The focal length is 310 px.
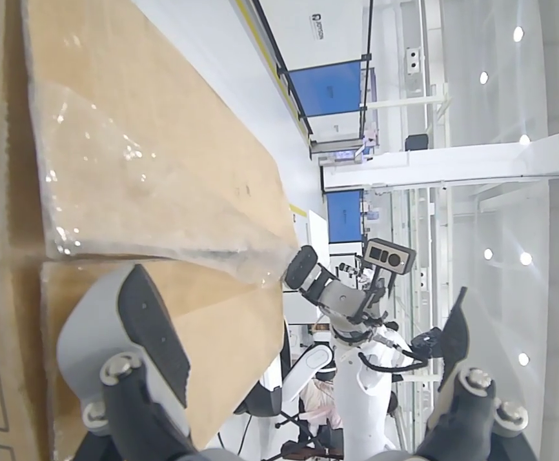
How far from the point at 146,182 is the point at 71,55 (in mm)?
46

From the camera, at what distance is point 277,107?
3.789 metres

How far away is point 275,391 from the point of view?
6.101 ft

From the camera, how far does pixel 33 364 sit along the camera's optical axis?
90mm

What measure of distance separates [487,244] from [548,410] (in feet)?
9.658

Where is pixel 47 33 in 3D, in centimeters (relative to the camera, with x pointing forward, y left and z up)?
(10.3, 7.2, 6.0)

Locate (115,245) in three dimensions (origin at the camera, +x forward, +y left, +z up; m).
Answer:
(0.108, 0.056, -0.005)

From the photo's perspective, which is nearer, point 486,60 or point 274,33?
point 274,33

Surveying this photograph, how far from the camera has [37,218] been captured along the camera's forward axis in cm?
9.8

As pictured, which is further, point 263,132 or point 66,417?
point 263,132

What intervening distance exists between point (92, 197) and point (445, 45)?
266.17 inches

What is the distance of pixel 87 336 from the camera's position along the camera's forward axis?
0.263 feet

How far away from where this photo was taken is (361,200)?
6.300 metres

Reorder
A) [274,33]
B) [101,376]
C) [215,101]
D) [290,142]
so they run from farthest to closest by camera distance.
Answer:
[290,142]
[274,33]
[215,101]
[101,376]

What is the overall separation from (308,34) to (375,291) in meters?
3.547

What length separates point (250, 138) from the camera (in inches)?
12.02

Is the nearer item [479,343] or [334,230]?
[479,343]

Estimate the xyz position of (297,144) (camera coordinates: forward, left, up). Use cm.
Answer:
(478.8, -28.2, 126.9)

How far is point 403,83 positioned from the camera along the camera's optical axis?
5475mm

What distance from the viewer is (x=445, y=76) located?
17.705ft

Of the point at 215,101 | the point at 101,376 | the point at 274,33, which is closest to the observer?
the point at 101,376

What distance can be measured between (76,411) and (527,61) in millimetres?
6018

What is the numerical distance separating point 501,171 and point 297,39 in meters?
3.552
